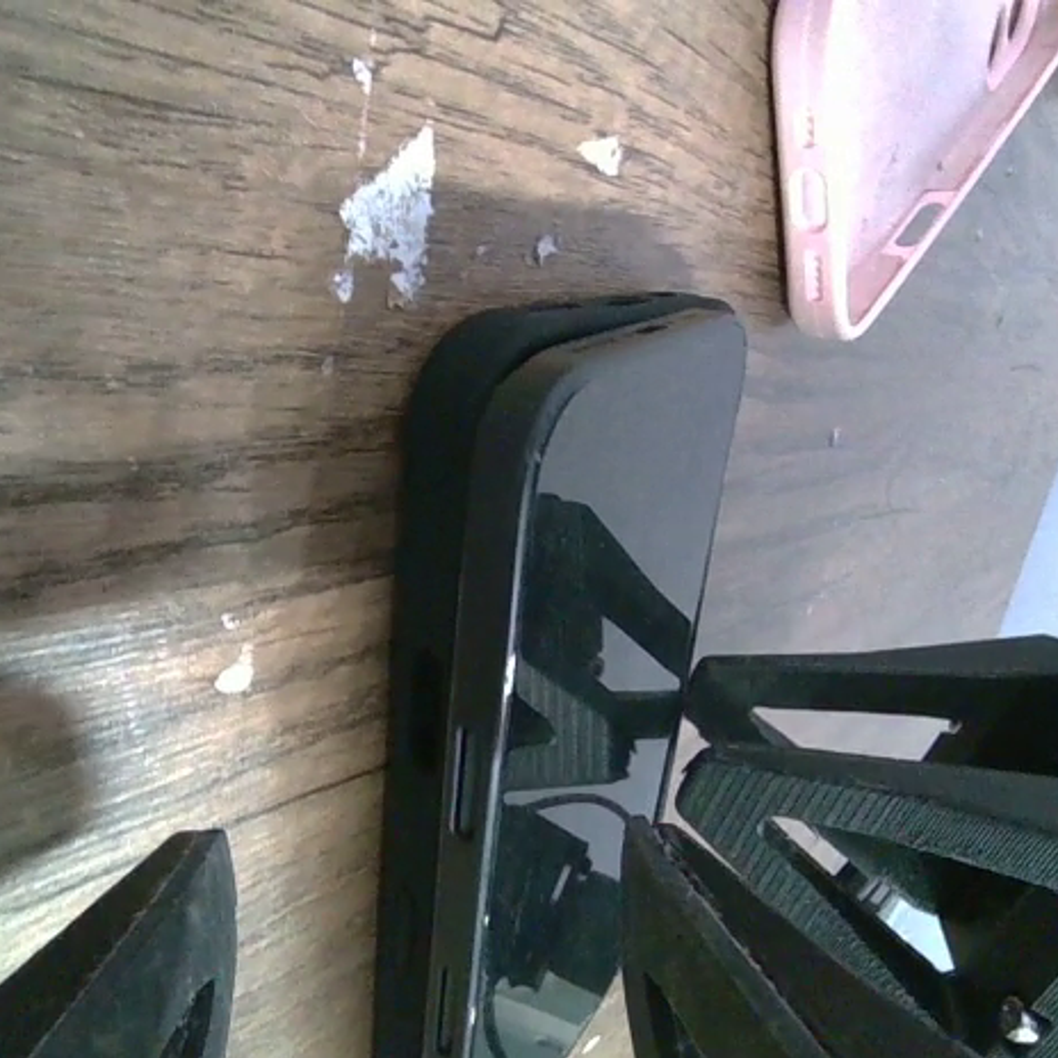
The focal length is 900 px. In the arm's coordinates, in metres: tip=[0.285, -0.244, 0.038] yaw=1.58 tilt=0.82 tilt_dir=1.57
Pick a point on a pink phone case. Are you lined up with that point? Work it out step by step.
Pink phone case: pixel (901, 96)
Going straight down, the gripper lands at: (250, 757)
Offset right in the image: about 0.180 m
Offset up in the image: about 0.079 m
Image right, in the arm's axes = (cos(yaw), sin(yaw)) = (cos(1.58), sin(1.58)) = (-0.009, 1.000)
Image up, in the arm's axes = (-sin(yaw), cos(yaw)) = (-1.000, -0.009)
Move = offset right * image right + offset up * image up = 0.180 * (-0.009, 1.000) + 0.079 * (-1.000, -0.009) = (-0.081, 0.179) m
New position = tip + move = (0.285, -0.244) + (-0.081, 0.179) = (0.204, -0.065) m
Distance to move = sqrt((-0.081)^2 + 0.179^2) = 0.196 m
Lined up (within 0.02 m)? 0.196 >= 0.02, so no
